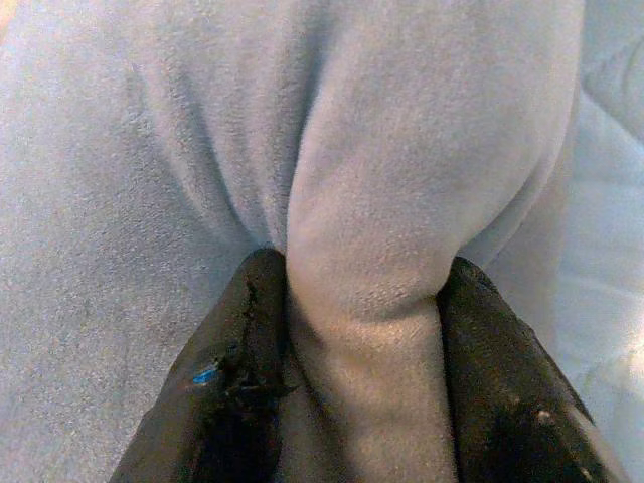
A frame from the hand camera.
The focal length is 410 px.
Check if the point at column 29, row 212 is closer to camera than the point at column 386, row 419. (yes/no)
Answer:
no
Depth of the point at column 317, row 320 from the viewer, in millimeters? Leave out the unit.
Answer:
79
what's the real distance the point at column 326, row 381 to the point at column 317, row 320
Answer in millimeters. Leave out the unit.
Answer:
12
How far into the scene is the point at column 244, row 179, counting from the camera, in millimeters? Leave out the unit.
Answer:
86
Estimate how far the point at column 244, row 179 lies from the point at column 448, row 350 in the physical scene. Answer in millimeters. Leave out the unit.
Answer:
53
